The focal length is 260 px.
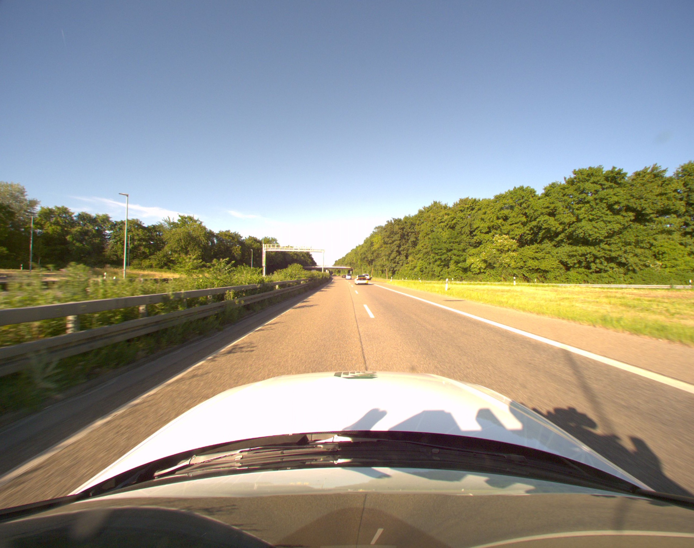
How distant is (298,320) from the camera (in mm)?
8724

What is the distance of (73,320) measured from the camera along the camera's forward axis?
14.0 ft

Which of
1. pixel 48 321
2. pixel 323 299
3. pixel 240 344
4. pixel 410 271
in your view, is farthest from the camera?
pixel 410 271

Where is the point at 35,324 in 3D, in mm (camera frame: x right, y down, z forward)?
(-4458, 719, 3663)

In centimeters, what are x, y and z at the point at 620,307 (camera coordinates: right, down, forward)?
(1263, 162, 1220)

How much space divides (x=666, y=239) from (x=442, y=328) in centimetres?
3718

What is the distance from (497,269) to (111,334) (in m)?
42.4

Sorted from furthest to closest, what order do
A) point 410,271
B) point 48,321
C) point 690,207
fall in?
point 410,271, point 690,207, point 48,321

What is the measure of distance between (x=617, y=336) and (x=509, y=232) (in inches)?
1496

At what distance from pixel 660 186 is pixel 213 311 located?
43690mm

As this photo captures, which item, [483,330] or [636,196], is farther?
[636,196]

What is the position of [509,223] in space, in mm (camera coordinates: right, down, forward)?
(24508, -7547, 40461)

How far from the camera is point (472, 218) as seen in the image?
42.1 meters

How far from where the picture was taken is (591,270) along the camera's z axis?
30850 millimetres

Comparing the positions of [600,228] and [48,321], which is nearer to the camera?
[48,321]

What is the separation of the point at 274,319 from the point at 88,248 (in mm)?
84079

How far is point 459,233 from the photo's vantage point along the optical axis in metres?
43.9

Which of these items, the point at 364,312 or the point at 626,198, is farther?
the point at 626,198

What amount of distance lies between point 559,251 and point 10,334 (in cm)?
4325

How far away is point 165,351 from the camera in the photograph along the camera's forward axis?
17.0ft

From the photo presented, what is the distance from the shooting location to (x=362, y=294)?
20.1 meters

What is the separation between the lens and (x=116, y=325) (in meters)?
4.38

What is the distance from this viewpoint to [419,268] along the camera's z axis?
166 feet
